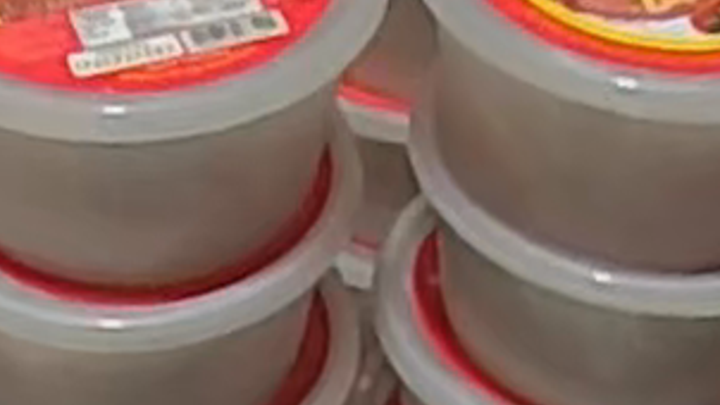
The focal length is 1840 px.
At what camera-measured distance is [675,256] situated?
450mm

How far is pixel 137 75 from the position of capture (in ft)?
1.309

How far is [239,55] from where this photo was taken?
0.405 meters

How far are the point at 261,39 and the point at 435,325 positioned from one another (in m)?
0.133

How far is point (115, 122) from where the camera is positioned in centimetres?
39.2

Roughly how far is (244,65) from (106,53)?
0.100 ft

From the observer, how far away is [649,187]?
1.458 ft

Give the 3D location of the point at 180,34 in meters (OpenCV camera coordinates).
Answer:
(-0.040, -0.037, 0.408)

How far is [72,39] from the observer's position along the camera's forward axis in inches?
15.95

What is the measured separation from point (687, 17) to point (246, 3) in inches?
3.86

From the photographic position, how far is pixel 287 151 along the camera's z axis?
438 mm

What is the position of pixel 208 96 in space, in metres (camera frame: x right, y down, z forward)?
(-0.033, -0.023, 0.398)

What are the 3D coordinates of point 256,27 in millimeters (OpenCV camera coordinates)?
(-23, -39, 411)

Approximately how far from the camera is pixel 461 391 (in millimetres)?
508

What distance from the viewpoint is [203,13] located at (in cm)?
41.4
